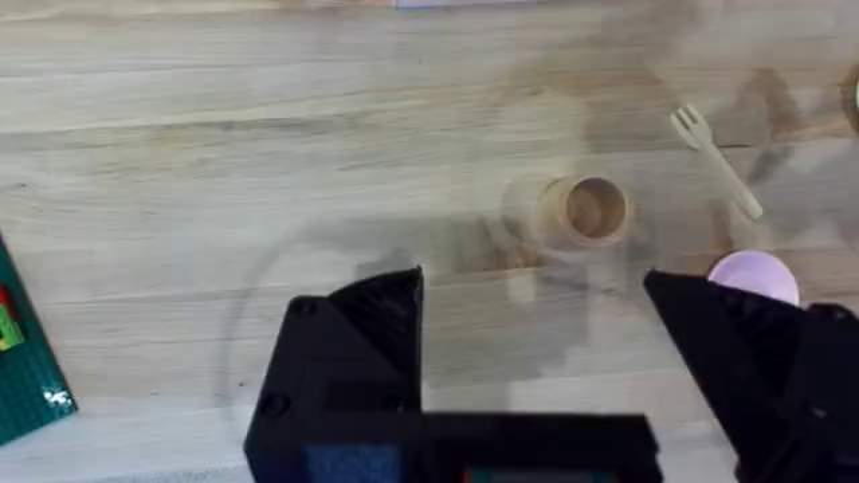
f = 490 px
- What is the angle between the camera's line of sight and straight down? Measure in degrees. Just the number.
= 5
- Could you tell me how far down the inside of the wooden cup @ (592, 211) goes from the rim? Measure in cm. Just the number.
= 4.9
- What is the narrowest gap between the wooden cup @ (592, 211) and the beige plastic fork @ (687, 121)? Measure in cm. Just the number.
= 9.8
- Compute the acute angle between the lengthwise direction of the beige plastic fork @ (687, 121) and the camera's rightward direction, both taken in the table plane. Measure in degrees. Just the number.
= 50
